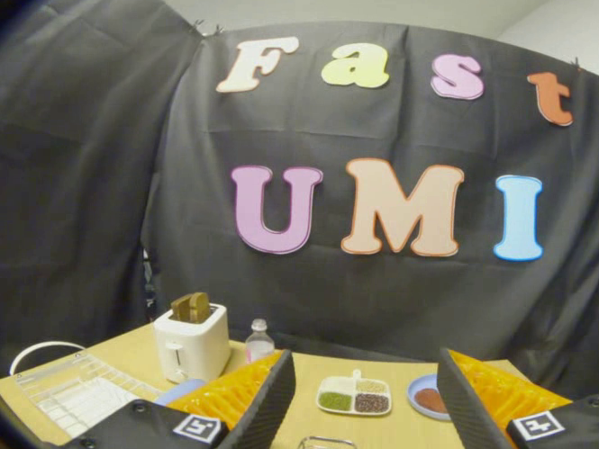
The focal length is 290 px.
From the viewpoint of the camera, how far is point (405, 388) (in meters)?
0.529

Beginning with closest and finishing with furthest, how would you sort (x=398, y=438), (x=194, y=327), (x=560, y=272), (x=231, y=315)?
1. (x=398, y=438)
2. (x=194, y=327)
3. (x=560, y=272)
4. (x=231, y=315)

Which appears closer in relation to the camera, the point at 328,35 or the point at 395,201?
the point at 395,201

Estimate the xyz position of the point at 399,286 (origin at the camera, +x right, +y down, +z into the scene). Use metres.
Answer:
(0.276, 0.201, 0.777)

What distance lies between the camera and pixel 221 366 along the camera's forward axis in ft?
1.949

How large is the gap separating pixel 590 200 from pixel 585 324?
484 millimetres

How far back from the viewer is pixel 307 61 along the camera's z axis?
93.7 cm

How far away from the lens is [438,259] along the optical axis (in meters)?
0.749

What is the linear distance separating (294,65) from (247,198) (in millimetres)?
587

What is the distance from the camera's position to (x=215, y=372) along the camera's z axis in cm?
55.0

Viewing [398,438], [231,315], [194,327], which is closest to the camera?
[398,438]

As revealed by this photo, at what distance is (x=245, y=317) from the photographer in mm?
916

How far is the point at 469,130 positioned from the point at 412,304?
0.642m

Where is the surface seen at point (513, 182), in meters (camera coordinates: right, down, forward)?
(0.623, -0.158, 0.700)

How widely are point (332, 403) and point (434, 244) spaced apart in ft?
1.807

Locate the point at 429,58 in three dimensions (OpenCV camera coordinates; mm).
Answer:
(407, -689, 815)

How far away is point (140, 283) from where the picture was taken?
39.18 inches

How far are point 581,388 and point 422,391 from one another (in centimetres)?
67.9

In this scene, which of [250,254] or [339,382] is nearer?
[339,382]

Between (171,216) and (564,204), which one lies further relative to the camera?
(171,216)

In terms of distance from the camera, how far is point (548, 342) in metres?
0.599

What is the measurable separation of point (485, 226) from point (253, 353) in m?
0.716

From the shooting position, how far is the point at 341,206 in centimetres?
84.7
